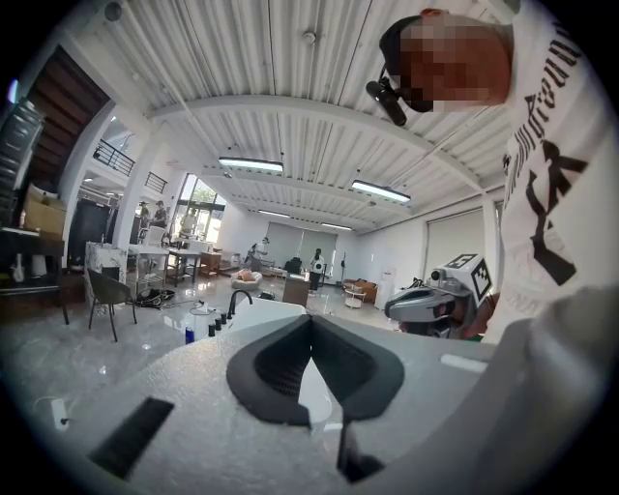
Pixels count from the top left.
- the bathtub at (259,313) depth estimate: 161 centimetres
- the small blue bottle at (189,335) camera distance: 53 centimetres
- distance camera to the spot at pixel (195,189): 538 centimetres
- the spot at pixel (272,289) camera depth: 426 centimetres
- 3D dist the small blue bottle at (189,335) to the bathtub at (259,313): 114 centimetres
- the spot at pixel (205,300) ↔ the spot at pixel (422,137) distance: 450 centimetres
